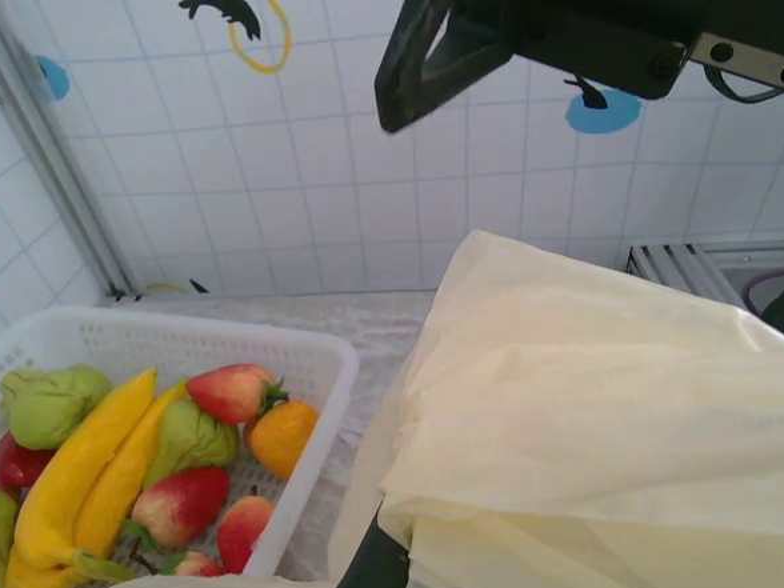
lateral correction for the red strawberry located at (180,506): left
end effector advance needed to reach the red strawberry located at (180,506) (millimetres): 214
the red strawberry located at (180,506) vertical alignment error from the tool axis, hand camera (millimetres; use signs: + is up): -230
